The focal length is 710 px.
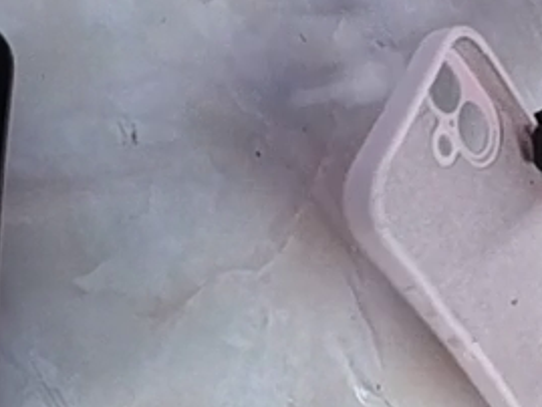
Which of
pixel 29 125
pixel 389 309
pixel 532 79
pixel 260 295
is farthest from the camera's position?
pixel 532 79

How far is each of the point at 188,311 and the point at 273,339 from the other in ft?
0.098

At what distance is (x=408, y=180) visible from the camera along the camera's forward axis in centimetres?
18.6

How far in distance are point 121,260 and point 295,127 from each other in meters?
0.074

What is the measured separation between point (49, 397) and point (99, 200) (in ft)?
0.173

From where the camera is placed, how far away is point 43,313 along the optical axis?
0.554 feet

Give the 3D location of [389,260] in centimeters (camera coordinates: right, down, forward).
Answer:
(3.1, 1.5, 18.3)

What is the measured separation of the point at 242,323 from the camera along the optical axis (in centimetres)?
20.3

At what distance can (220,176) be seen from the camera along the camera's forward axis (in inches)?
8.12

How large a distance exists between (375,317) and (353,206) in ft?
0.225

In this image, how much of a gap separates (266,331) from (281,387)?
0.70 inches

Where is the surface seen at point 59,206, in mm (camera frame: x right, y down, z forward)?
(-54, 1, 176)

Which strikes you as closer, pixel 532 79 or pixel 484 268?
pixel 484 268

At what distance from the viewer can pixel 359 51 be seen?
24.9 cm

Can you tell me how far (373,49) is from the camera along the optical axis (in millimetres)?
254

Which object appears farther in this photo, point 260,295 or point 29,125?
point 260,295

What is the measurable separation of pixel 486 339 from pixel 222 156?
99 mm

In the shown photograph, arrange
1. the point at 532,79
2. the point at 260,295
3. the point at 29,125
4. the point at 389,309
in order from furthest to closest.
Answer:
the point at 532,79 > the point at 389,309 > the point at 260,295 > the point at 29,125

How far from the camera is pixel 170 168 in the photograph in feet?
0.645

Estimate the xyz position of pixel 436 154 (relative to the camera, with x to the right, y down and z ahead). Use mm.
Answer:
(46, -14, 196)

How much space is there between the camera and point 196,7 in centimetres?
21.1

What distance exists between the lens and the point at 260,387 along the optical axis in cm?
20.3

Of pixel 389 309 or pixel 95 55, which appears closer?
pixel 95 55
